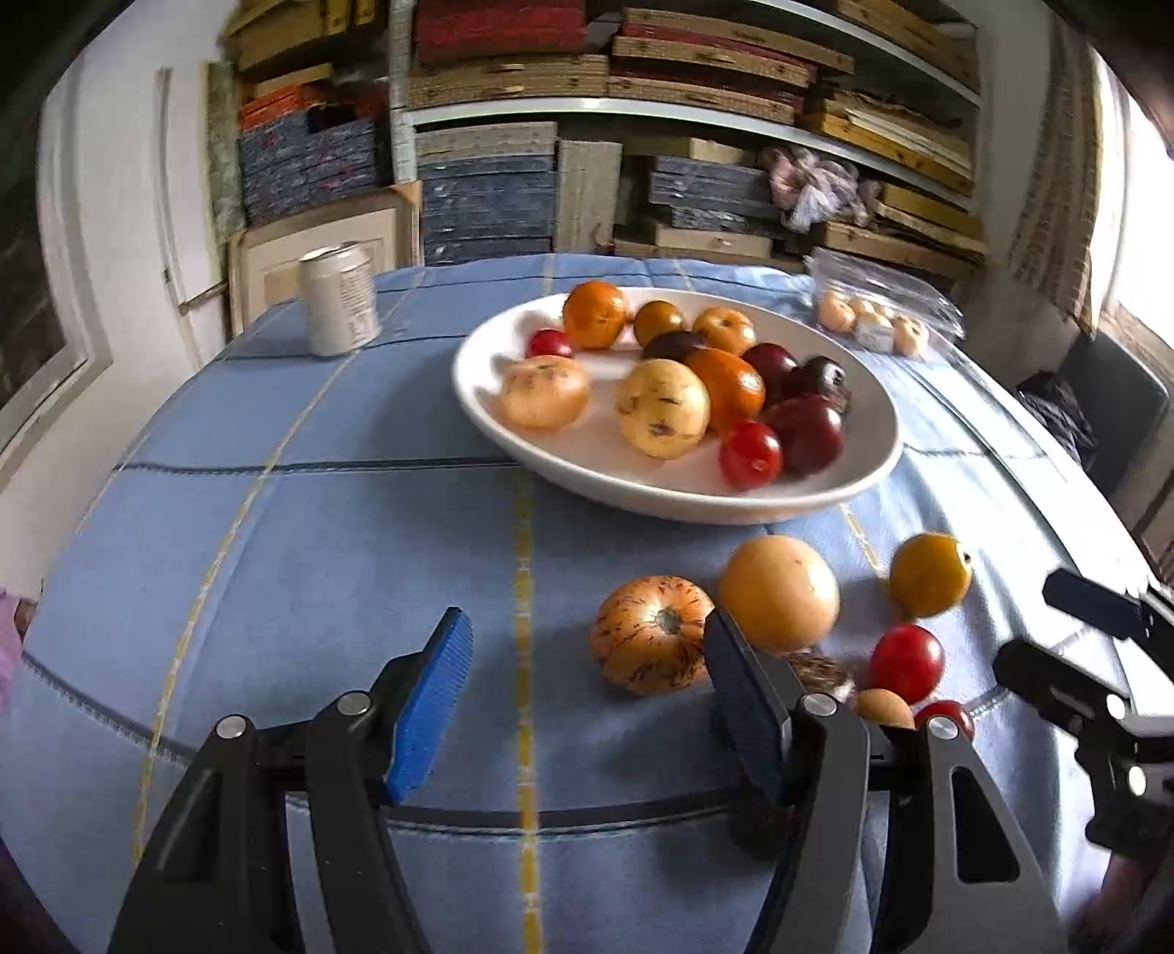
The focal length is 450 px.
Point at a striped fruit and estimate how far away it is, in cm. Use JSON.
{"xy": [652, 635], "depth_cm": 12.5}
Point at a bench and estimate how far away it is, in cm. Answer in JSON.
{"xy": [293, 529], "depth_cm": 18.5}
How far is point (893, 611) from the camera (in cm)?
16.0
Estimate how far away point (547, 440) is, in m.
0.217
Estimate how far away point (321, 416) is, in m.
0.254
